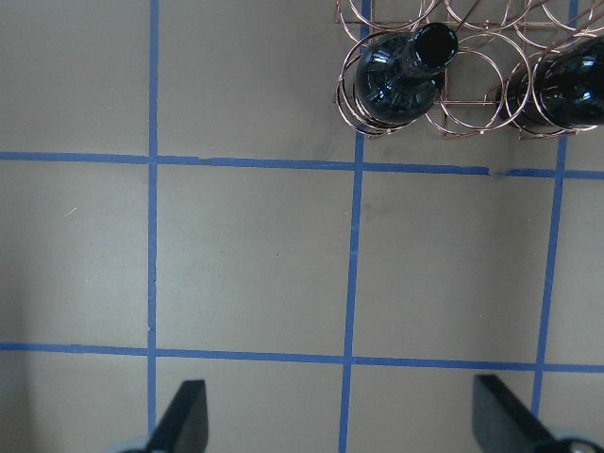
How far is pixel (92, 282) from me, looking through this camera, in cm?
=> Roughly 54.1 cm.
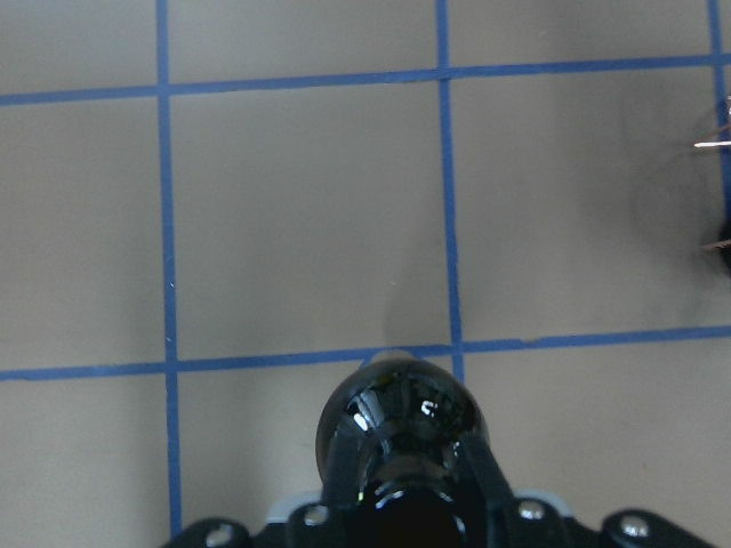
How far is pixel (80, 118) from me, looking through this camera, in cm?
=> Roughly 46.1 cm.
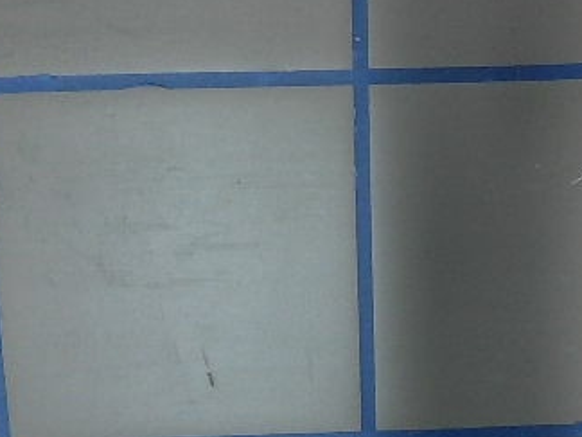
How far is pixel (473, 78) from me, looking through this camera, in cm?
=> Roughly 51.1 cm.
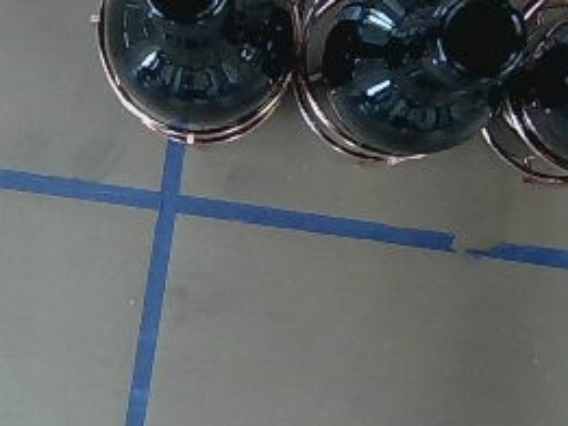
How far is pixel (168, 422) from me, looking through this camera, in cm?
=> Roughly 54.4 cm.
